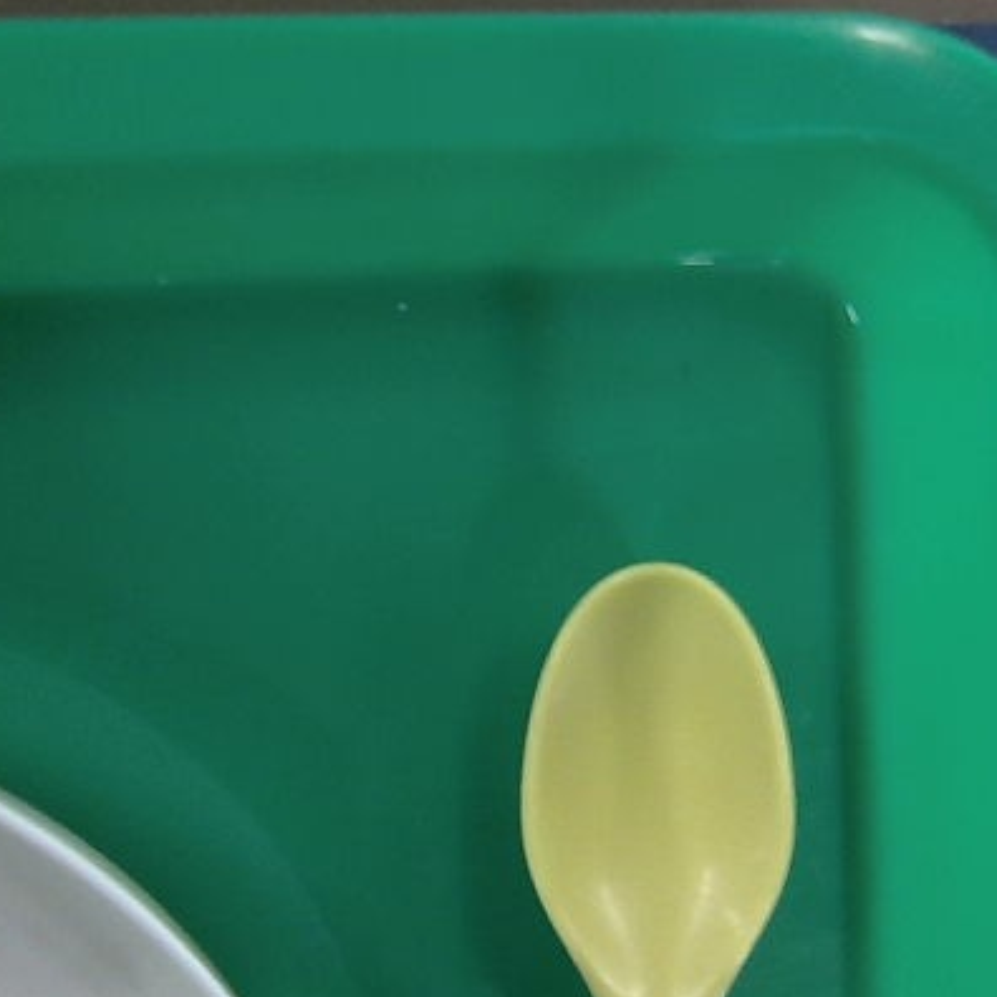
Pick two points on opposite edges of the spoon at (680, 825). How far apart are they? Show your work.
Physical size ≈ 3.3 cm
Opposite edges: (523, 825), (793, 825)
Size in pixels = 793 - 523 = 270 px
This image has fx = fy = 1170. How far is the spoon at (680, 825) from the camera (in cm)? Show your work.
Depth = focal length · physical size / size in pixels = 1170 · 3.3 / 270 = 14.3 cm
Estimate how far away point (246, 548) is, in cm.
15.6
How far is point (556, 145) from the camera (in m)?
0.127
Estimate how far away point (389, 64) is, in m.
0.122
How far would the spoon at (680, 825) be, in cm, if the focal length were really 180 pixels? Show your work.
Depth = focal length · physical size / size in pixels = 180 · 3.3 / 270 = 2.2 cm
